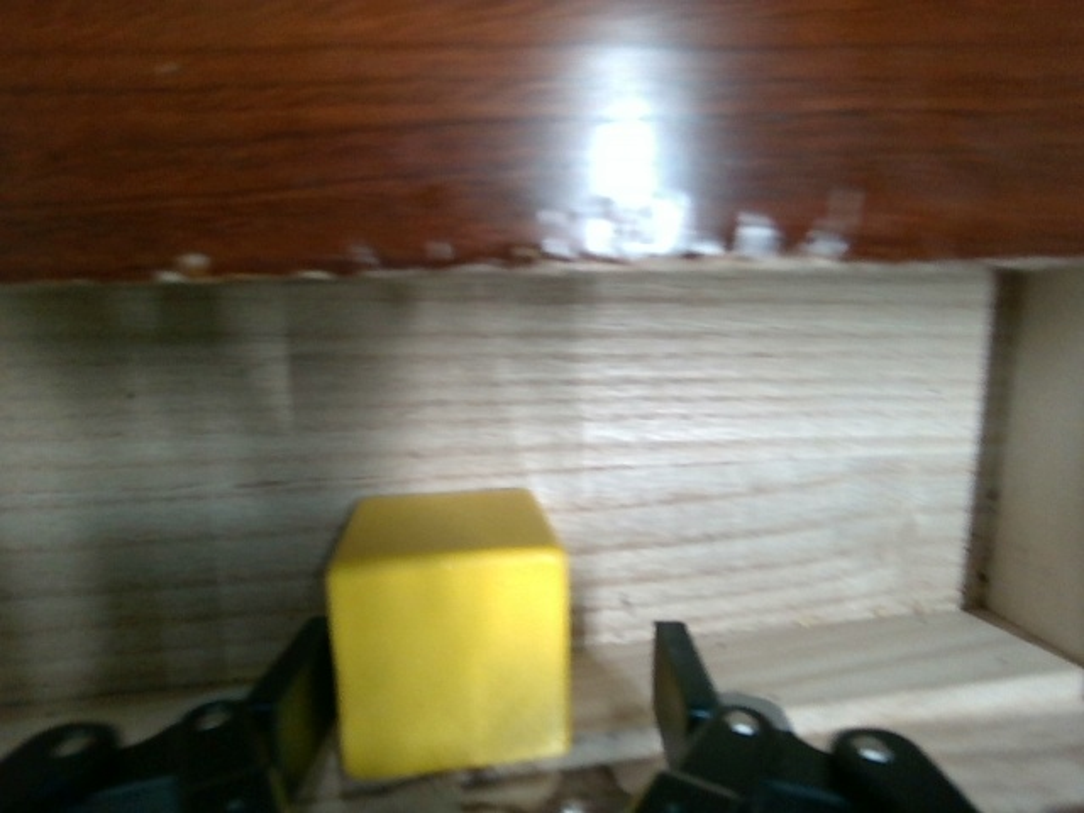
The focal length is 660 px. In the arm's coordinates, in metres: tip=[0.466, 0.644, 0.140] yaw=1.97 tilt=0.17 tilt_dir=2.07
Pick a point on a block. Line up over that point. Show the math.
Block: at (449, 629)
Where the gripper would land: (503, 647)
Error right in the picture ≈ -0.014 m
Error up in the picture ≈ 0.017 m
Picture right, in the arm's axes = (cos(yaw), sin(yaw)) = (cos(1.97), sin(1.97)) = (-0.389, 0.921)
Picture up, in the arm's axes = (-sin(yaw), cos(yaw)) = (-0.921, -0.389)
Move = error right × picture right + error up × picture up = -0.014 × (-0.389, 0.921) + 0.017 × (-0.921, -0.389) = (-0.010, -0.020) m
Goal = tip + move = (0.466, 0.644) + (-0.010, -0.020) = (0.456, 0.624) m
Distance to move = √((-0.010)² + (-0.020)²) = 0.022 m
Lined up to begin with (within 0.02 m)? 0.022 ≥ 0.02, so no
